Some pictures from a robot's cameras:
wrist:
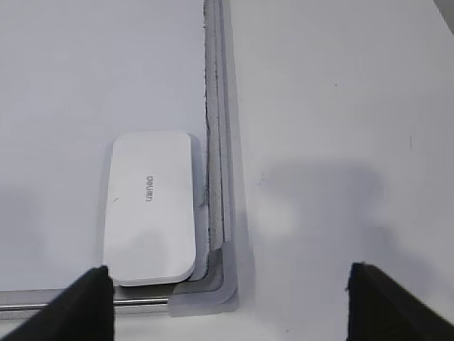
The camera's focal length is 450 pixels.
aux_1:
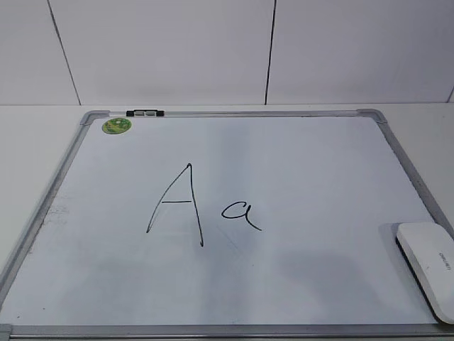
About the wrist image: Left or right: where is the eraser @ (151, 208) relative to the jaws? left
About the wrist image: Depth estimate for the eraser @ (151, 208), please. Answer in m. 0.327
